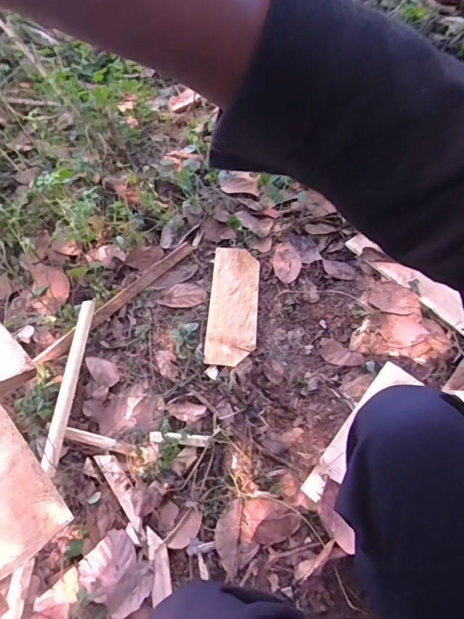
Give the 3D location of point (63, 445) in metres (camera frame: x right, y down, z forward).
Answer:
(-0.331, 0.267, 0.808)

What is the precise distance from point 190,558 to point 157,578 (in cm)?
6.1

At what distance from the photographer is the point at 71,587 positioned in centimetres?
69.3

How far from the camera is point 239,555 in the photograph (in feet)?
2.300

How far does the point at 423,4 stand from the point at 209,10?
1.646 m

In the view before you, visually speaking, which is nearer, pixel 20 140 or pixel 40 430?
pixel 40 430

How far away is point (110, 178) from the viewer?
42.86 inches

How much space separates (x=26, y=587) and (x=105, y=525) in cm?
14.8

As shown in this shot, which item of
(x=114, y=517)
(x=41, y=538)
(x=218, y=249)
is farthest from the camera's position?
(x=218, y=249)

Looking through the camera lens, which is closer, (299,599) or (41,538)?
(41,538)

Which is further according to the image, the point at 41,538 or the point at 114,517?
the point at 114,517

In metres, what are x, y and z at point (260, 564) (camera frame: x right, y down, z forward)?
(0.048, 0.432, 0.698)

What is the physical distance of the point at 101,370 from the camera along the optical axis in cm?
86.3

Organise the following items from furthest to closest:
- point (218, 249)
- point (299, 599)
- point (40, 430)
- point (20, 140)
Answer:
point (20, 140) > point (218, 249) > point (40, 430) > point (299, 599)

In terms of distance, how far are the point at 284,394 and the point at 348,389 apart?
0.425 ft

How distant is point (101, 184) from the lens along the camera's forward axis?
109.8 cm

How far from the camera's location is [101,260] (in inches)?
39.66

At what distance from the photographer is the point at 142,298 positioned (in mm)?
961

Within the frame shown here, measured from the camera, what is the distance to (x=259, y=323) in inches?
36.68

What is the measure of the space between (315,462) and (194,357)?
1.043 feet

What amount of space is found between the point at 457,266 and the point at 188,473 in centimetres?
68.2

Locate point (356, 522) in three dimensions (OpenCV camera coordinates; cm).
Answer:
(12.9, 22.1, 42.6)

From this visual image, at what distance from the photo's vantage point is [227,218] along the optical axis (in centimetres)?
106.1
